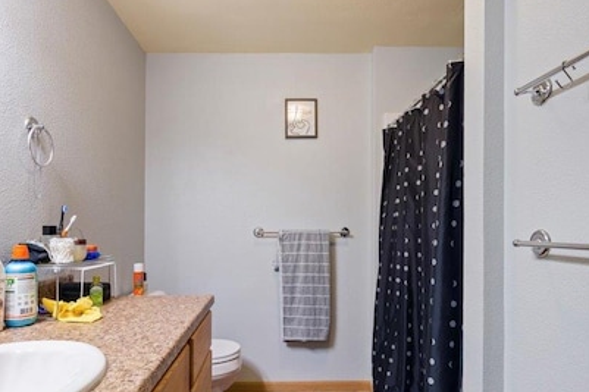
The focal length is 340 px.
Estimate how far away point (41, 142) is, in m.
1.247
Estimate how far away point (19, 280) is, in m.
0.966
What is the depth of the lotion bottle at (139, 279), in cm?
151.3
